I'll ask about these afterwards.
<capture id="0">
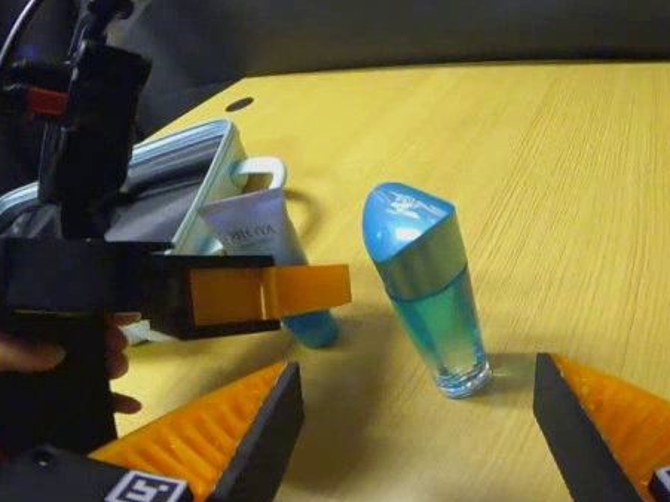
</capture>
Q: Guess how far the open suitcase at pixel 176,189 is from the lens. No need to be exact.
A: Roughly 56 centimetres.
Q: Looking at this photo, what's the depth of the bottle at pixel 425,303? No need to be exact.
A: Roughly 19 centimetres.
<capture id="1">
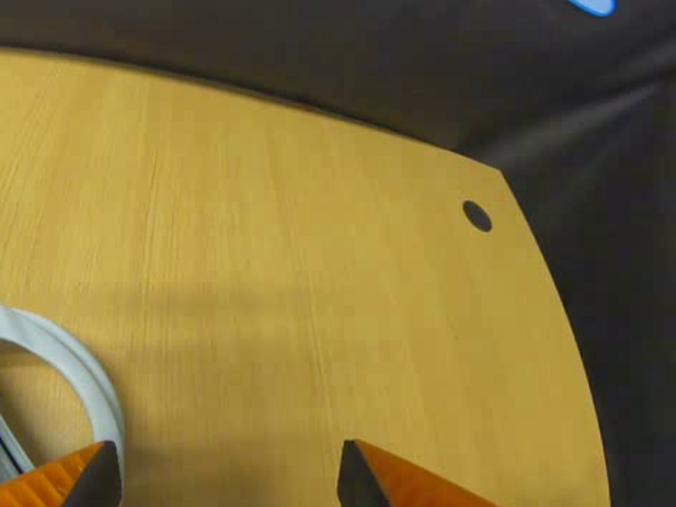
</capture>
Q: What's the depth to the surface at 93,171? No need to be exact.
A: Roughly 35 centimetres.
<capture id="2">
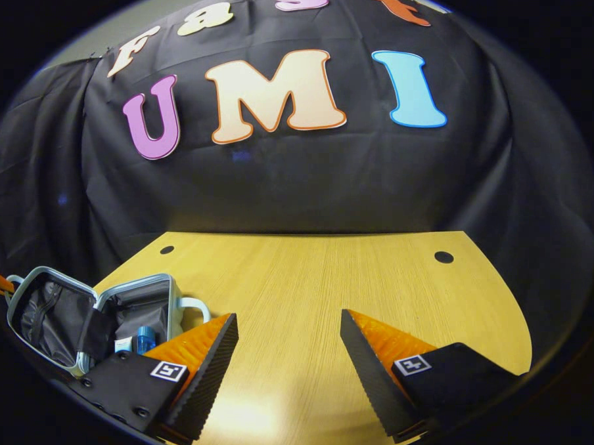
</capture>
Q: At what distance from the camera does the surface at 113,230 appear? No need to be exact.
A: Roughly 73 centimetres.
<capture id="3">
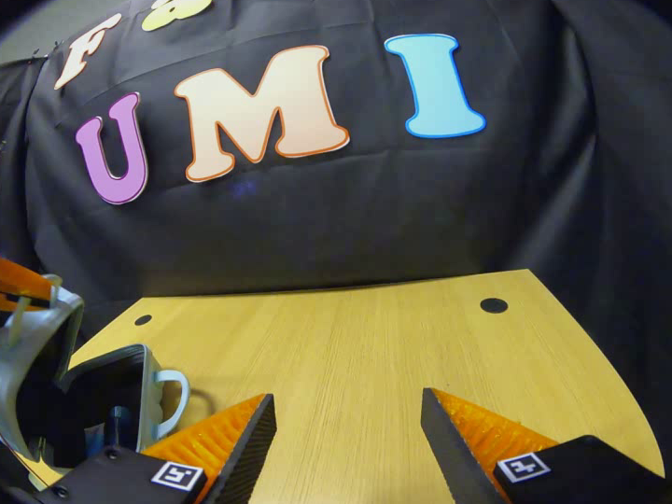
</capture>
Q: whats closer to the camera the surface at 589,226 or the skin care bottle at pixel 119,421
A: The skin care bottle at pixel 119,421.
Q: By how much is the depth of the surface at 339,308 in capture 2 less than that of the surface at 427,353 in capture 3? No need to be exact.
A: 7 centimetres.
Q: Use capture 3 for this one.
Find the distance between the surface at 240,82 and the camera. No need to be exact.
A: Roughly 52 centimetres.
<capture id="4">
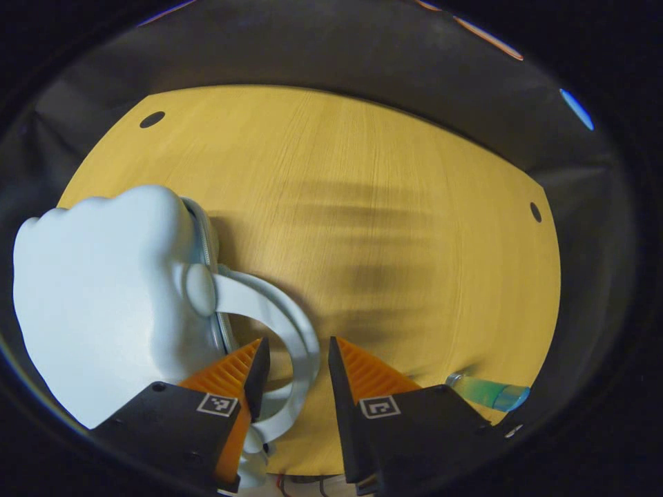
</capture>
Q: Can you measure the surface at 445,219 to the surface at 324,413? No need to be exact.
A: Roughly 27 centimetres.
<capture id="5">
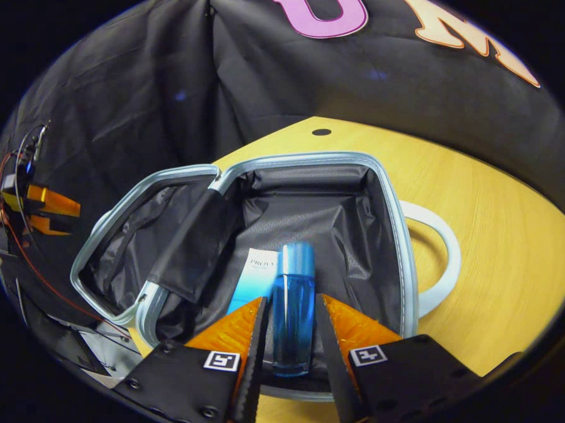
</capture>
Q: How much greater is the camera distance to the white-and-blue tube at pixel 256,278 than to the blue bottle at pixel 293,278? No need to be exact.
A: Roughly 8 centimetres.
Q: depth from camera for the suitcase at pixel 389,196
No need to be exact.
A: Roughly 20 centimetres.
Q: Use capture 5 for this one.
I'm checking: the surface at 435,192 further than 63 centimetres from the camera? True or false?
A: False.
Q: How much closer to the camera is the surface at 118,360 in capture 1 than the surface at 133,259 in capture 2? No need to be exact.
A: 28 centimetres.
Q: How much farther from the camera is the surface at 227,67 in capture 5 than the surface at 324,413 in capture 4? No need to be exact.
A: 45 centimetres.
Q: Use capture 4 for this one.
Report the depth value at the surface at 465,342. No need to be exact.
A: Roughly 20 centimetres.
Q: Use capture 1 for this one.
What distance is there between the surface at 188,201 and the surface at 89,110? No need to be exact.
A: Roughly 16 centimetres.
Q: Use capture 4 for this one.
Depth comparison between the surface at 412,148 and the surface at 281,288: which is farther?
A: The surface at 412,148.
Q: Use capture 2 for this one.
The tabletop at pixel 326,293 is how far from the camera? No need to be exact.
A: Roughly 39 centimetres.
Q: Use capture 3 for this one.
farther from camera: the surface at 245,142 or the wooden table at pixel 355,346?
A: The surface at 245,142.
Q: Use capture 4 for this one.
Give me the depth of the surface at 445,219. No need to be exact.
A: Roughly 24 centimetres.
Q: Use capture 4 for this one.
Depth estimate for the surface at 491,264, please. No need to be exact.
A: Roughly 24 centimetres.
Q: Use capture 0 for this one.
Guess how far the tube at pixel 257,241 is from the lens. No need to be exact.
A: Roughly 26 centimetres.
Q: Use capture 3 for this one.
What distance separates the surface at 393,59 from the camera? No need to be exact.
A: Roughly 48 centimetres.
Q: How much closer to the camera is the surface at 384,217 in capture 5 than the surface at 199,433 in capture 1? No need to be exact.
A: 7 centimetres.
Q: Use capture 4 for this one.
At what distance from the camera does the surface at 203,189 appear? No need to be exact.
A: Roughly 20 centimetres.
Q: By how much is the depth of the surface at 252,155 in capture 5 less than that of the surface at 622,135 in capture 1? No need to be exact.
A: 16 centimetres.
